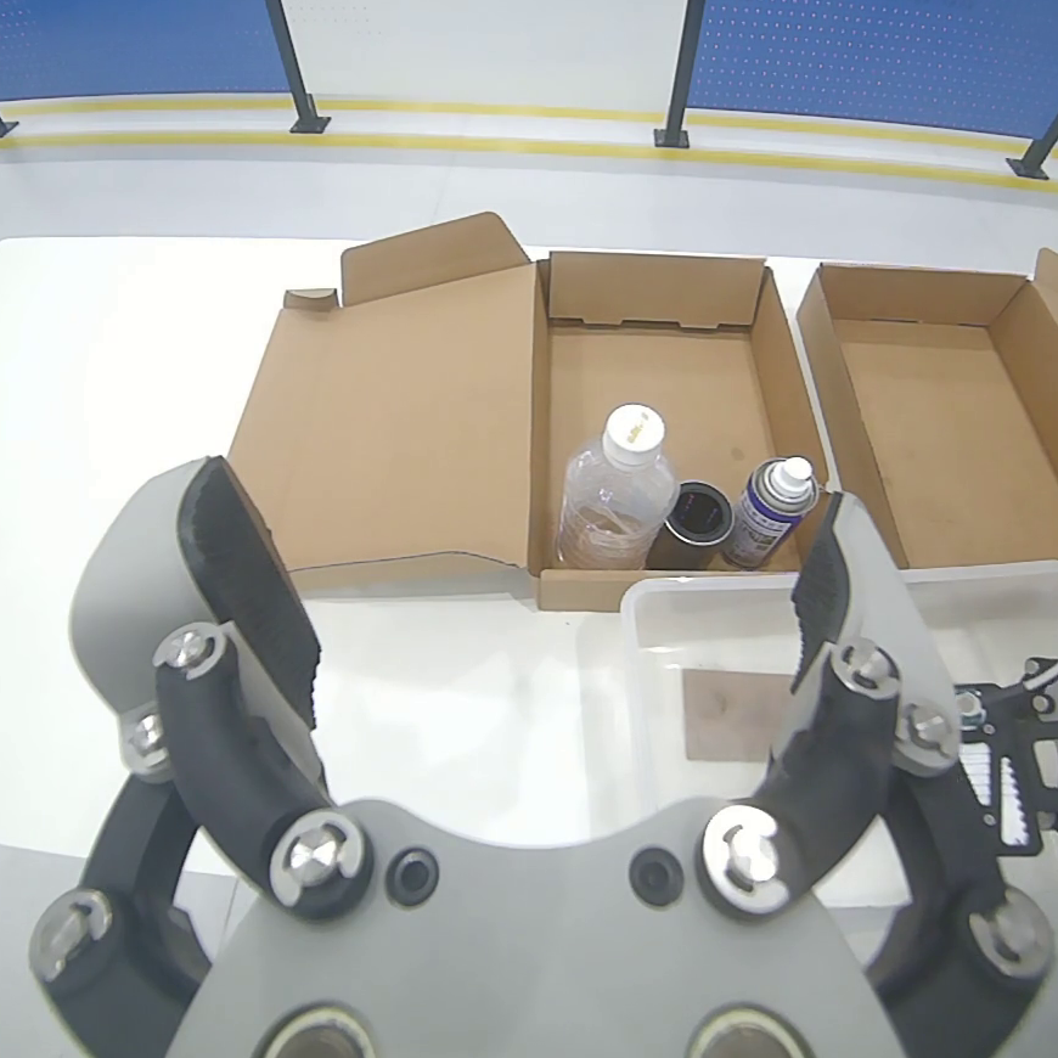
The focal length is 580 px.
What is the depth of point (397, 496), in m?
0.440
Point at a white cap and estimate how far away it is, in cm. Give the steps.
Position in the image: (635, 433)
Opposite edges: (625, 468), (640, 405)
Span in pixels = sqrt((640 - 625)^2 + (468 - 405)^2) = 65 px
Real span: about 3.3 cm
Depth = focal length * real span / span in pixels = 580 * 3.3 / 65 = 29.4 cm
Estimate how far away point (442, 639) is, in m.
0.422
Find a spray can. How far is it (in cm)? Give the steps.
Position in the image: (781, 491)
Opposite edges: (744, 490), (791, 530)
Span in pixels = sqrt((791 - 744)^2 + (530 - 490)^2) = 62 px
Real span: about 4.0 cm
Depth = focal length * real span / span in pixels = 580 * 4.0 / 62 = 37.4 cm
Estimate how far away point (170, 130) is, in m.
2.339
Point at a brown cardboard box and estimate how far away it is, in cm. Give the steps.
Position in the image: (414, 425)
Opposite edges: (253, 387), (819, 439)
Span in pixels = sqrt((819 - 253)^2 + (439 - 387)^2) = 568 px
Real span: about 49.6 cm
Depth = focal length * real span / span in pixels = 580 * 49.6 / 568 = 50.6 cm
